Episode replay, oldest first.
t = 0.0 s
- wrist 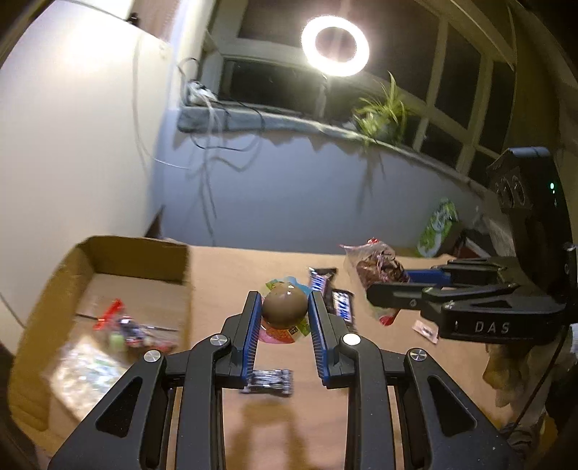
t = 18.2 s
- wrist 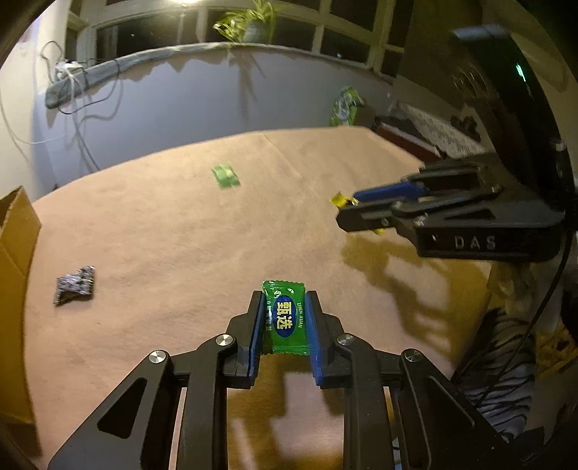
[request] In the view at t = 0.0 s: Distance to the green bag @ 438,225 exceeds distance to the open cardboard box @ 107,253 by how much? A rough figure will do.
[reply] The green bag @ 438,225 is farther from the camera than the open cardboard box @ 107,253 by 62 cm.
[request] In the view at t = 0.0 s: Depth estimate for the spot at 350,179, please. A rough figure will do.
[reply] The scene depth at the spot at 350,179 is 74 cm.
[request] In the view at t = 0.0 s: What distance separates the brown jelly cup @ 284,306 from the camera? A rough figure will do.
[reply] The scene depth at the brown jelly cup @ 284,306 is 11 cm.
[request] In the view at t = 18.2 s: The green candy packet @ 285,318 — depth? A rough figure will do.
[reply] In camera coordinates, the green candy packet @ 285,318 has a depth of 11 cm.
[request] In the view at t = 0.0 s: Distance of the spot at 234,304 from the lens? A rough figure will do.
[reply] Measured from the camera, the spot at 234,304 is 26 cm away.
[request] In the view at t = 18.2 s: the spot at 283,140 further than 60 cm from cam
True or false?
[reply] False.
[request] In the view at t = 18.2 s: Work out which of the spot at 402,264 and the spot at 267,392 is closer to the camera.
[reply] Comparing the spot at 402,264 and the spot at 267,392, the smaller distance from the camera belongs to the spot at 267,392.
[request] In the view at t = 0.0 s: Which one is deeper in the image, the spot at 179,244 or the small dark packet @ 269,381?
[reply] Of the small dark packet @ 269,381 and the spot at 179,244, the more remote from the camera is the spot at 179,244.
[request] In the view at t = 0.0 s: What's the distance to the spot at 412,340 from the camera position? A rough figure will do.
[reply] The distance from the camera to the spot at 412,340 is 25 cm.
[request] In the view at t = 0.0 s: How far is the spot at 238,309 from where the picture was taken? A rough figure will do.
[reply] Measured from the camera, the spot at 238,309 is 26 cm away.
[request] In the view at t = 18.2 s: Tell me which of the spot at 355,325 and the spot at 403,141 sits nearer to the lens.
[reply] Of the spot at 355,325 and the spot at 403,141, the shallower in depth is the spot at 355,325.
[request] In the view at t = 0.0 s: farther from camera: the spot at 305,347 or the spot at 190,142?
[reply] Of the two, the spot at 305,347 and the spot at 190,142, the farther is the spot at 190,142.
